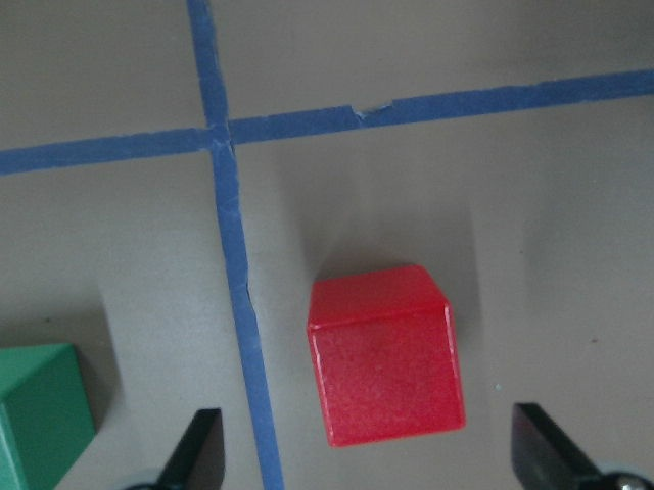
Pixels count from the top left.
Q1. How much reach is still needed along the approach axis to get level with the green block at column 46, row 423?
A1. Approximately 2.6 centimetres.

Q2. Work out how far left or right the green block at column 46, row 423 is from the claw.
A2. I'd say 12.5 centimetres to the left.

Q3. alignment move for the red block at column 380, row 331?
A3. 0.6 centimetres to the right and 2.8 centimetres up.

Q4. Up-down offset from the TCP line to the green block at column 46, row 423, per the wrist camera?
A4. About 1.7 centimetres down.

